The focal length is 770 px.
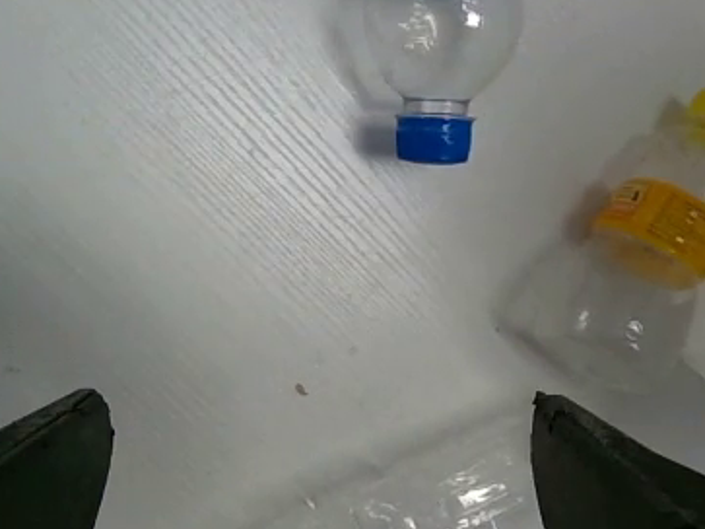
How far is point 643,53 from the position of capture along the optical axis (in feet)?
1.243

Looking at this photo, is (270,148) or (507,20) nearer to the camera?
(507,20)

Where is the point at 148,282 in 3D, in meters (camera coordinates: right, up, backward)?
(-0.083, -0.008, -0.311)

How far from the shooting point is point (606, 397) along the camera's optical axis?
0.399 m

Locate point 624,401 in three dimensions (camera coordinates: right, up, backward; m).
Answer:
(0.145, -0.073, -0.403)

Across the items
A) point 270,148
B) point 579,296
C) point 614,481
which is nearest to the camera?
point 614,481

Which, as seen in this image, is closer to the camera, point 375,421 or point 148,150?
point 148,150

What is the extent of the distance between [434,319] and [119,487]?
0.159 meters

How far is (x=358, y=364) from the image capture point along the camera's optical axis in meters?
0.347

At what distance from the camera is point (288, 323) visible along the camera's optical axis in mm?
334

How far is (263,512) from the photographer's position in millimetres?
338

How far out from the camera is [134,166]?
1.001ft

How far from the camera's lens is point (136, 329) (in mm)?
312

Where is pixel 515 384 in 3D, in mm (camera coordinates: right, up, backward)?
(81, -60, -377)

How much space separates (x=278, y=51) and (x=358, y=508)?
0.208 meters

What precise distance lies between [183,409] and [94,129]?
12.0 centimetres

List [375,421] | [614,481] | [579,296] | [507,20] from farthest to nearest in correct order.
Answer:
[579,296]
[375,421]
[507,20]
[614,481]

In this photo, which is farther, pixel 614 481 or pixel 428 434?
pixel 428 434

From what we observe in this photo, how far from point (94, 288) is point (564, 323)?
22.1cm

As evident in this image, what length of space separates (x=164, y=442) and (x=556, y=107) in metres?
0.236

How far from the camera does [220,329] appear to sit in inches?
12.76

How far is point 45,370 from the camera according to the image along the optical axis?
0.989ft
